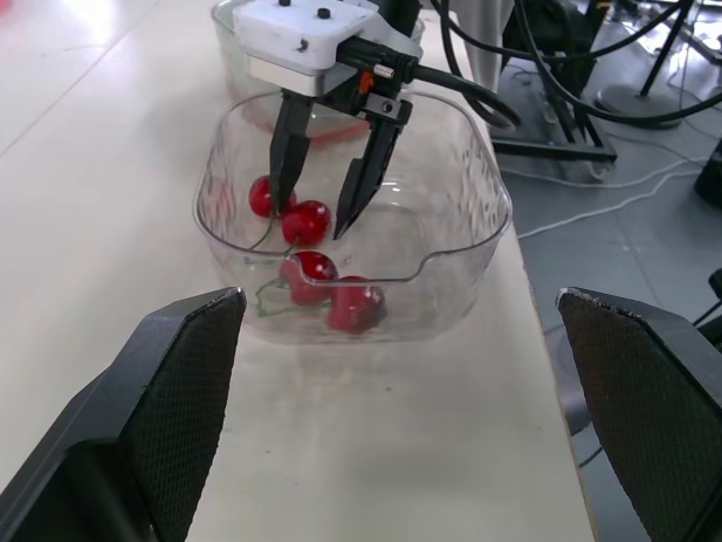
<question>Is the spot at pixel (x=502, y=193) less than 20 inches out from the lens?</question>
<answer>yes</answer>
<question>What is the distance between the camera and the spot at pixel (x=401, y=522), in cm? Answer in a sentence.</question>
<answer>Looking through the camera, the spot at pixel (x=401, y=522) is about 19.1 centimeters away.</answer>
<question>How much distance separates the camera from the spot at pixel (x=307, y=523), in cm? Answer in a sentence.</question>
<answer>Looking through the camera, the spot at pixel (x=307, y=523) is about 18.8 centimeters away.</answer>
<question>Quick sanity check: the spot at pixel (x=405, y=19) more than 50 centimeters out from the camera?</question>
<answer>no</answer>
